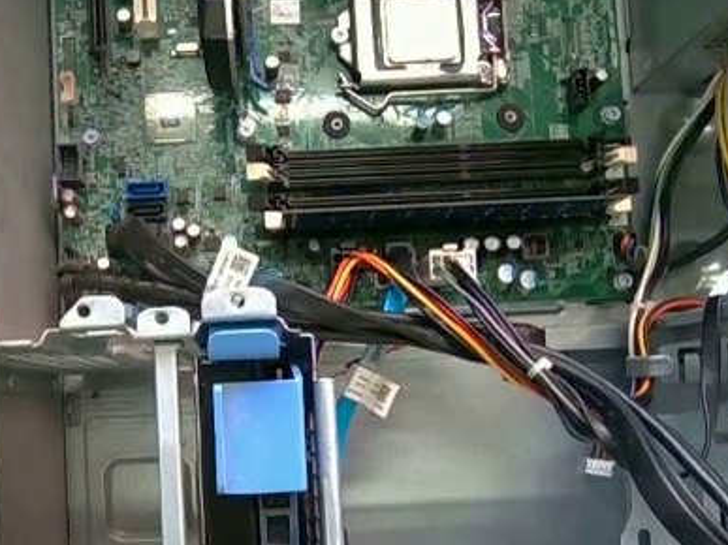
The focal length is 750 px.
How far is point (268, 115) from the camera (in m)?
0.319
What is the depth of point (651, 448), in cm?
22.6
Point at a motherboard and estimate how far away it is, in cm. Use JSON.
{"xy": [303, 87], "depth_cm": 32.0}
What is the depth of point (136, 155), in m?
0.318
